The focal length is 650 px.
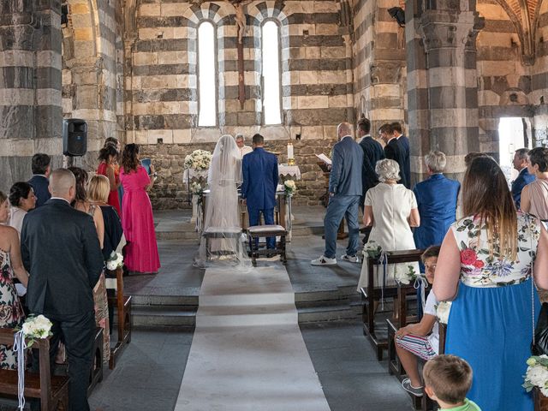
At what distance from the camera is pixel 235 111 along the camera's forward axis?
53.4 feet

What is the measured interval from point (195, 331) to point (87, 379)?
2360 mm

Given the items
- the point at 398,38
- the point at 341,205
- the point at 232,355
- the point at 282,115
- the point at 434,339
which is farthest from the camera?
the point at 282,115

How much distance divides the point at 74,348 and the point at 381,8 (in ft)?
37.7

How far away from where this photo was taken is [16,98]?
8.52 meters

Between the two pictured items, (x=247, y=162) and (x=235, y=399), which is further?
(x=247, y=162)

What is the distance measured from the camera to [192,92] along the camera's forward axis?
16.2 m

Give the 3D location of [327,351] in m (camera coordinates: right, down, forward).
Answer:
(0.49, 1.33, 5.89)

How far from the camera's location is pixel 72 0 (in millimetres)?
13492

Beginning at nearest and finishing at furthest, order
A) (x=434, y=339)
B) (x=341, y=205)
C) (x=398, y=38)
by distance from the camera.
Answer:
(x=434, y=339)
(x=341, y=205)
(x=398, y=38)

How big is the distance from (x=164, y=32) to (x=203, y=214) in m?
7.07

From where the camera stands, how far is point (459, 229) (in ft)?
10.4

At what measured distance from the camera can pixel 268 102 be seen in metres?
16.7

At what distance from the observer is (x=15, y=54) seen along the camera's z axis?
8.51 meters

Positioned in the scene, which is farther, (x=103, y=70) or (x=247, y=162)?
(x=103, y=70)

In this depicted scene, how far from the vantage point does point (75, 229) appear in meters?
4.05

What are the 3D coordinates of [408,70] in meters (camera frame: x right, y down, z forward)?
(1.97, -1.98, 9.49)

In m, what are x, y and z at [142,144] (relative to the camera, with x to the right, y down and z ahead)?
(-3.29, -1.53, 16.20)

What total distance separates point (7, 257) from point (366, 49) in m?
11.6

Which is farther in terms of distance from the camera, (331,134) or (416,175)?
(331,134)

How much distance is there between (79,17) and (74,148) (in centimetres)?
510

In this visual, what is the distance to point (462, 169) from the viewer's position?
9.02 meters

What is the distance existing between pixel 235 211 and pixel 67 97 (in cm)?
817
